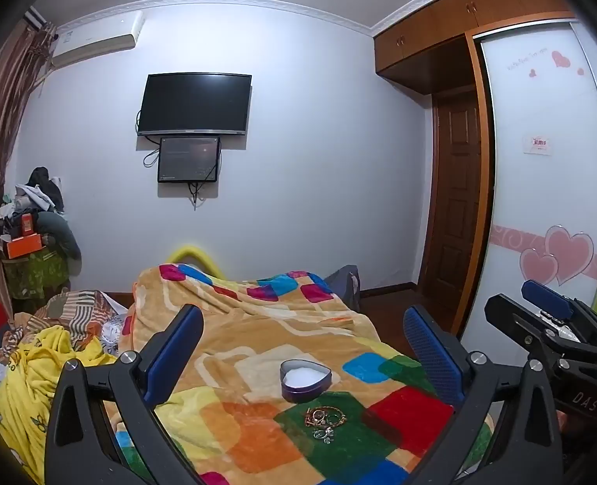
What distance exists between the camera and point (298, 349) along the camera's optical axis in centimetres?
52.3

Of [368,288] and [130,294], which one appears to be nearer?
[130,294]

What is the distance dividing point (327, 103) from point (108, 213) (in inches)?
69.94

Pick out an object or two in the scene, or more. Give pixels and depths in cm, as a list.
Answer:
- dark television (194,103): 123.4 cm
- heart-shaped purple box (306,380): 39.9 cm
- smaller screen (189,159): 131.2 cm

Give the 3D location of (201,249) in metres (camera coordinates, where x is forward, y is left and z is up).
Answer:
(1.541, 0.657, -0.050)

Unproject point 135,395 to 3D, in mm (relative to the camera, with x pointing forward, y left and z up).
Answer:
(51, 52, -48)

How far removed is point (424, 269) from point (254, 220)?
1703 mm

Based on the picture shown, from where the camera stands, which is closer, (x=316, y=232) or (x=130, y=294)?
(x=130, y=294)

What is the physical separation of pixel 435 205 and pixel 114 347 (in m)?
2.46

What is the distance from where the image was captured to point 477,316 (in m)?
1.01

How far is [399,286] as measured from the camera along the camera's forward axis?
2.26 metres

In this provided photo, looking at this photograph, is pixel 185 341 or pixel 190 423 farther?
pixel 190 423

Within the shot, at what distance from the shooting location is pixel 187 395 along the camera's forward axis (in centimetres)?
31.5

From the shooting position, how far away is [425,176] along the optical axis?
6.776 ft

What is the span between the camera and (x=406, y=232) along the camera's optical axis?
2.14 m

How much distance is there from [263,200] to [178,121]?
79.6 centimetres

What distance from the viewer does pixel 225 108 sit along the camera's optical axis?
4.315 feet

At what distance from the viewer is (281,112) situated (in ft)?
4.94
